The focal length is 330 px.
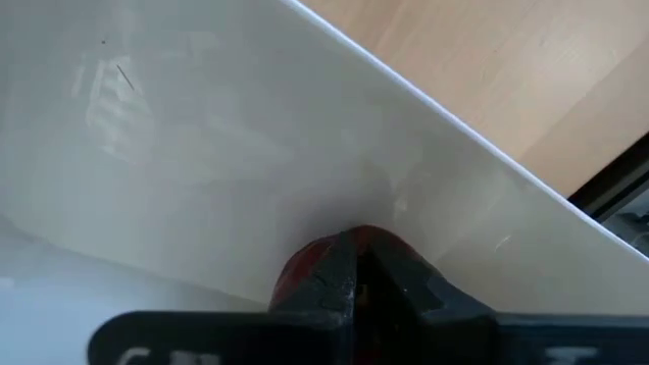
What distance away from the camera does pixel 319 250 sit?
4.15 inches

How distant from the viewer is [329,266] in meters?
0.077

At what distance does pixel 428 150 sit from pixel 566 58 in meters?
0.078

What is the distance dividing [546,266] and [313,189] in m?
0.094

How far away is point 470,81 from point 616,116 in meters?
0.082

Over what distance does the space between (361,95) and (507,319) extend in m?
0.070

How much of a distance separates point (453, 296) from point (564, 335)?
29 mm

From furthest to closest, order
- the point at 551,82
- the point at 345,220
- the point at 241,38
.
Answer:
the point at 551,82
the point at 345,220
the point at 241,38

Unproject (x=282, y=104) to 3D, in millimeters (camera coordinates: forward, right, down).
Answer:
(92, -12, -22)

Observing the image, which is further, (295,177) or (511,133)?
(511,133)

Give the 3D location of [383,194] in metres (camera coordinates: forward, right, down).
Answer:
(0.106, 0.019, 0.004)

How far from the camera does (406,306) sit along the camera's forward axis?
0.063 metres

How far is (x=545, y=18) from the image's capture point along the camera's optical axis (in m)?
0.116

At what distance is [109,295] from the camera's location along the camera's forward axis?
4.37 inches

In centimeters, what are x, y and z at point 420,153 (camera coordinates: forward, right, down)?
(10.1, 2.9, -0.9)

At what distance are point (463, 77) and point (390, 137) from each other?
0.049m

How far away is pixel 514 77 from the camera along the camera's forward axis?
127 mm

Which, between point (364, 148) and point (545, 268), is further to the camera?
point (545, 268)

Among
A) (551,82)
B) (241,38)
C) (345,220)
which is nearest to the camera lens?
(241,38)

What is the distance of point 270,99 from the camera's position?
0.298 feet

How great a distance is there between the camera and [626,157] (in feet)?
0.528

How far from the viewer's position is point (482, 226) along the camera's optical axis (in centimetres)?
11.3

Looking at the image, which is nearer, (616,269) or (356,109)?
(356,109)
